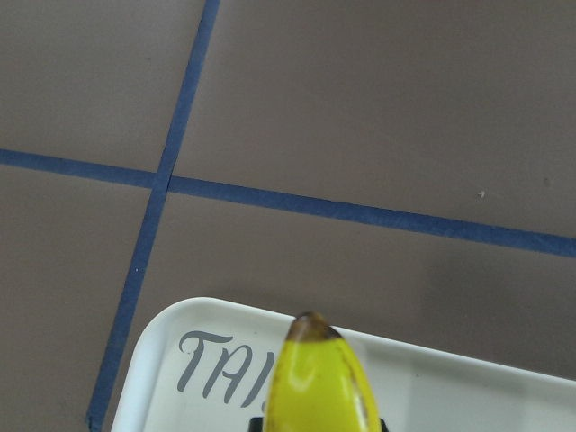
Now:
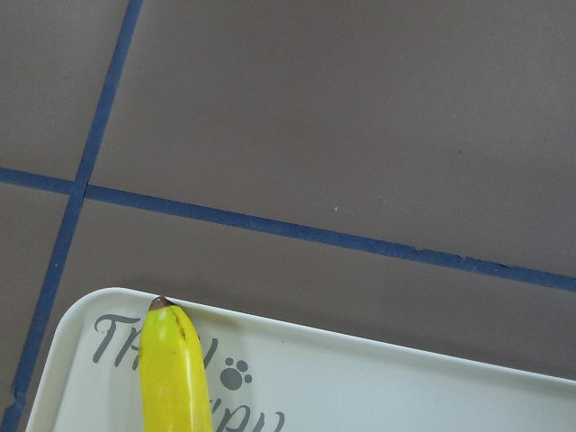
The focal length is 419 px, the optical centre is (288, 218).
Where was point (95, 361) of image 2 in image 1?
[181, 389]
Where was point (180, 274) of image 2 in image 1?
[280, 281]
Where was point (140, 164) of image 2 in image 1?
[230, 149]
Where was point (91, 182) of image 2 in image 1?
[175, 173]
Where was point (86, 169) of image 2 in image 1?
[170, 159]
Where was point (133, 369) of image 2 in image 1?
[225, 402]
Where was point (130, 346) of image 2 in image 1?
[222, 373]
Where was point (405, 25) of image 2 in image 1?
out of view
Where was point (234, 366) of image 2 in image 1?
hidden
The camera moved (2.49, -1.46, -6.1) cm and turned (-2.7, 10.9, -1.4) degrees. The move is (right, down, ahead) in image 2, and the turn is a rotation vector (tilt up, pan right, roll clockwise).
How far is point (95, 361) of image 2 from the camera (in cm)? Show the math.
Match in image 1: (181, 389)
Lens distortion: small
Without the rotation = (181, 389) rotated by (2.7, -10.9, 1.4) degrees = (89, 374)
Shift in y = 374 - 361 = 13 px
Pixels from centre = 374 - 218 = 156 px
Depth = (focal length * move down - pixels from centre * move ahead) / shift = (419 * (-1.46) - 156 * (-6.1)) / 13 = (-611.74 - (-951.6)) / 13 = 339.86 / 13 = 26.1 cm
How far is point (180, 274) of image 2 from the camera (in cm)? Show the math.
Match in image 1: (280, 281)
Lens distortion: small
Without the rotation = (280, 281) rotated by (2.7, -10.9, 1.4) degrees = (198, 261)
Shift in x = 198 - 180 = 18 px
Pixels from centre = 198 - 288 = -90 px
Depth = (focal length * move right - pixels from centre * move ahead) / shift = (419 * 2.49 - (-90) * (-6.1)) / 18 = (1043.31 - 549) / 18 = 494.31 / 18 = 27.5 cm
